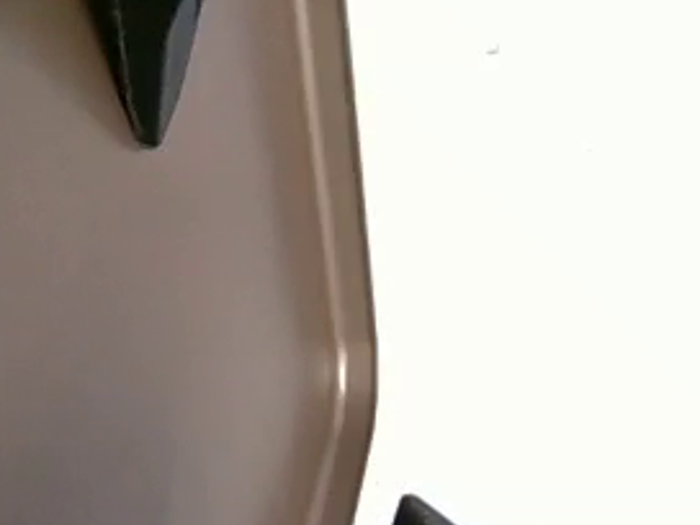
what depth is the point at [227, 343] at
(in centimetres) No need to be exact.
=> 20 centimetres
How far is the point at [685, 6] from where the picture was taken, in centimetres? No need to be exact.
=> 65 centimetres
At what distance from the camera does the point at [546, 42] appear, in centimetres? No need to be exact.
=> 54 centimetres
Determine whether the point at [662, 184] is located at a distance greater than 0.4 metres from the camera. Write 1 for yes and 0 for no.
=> 1
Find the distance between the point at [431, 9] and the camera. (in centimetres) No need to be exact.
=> 48 centimetres
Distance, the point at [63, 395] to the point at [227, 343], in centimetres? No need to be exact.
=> 8 centimetres
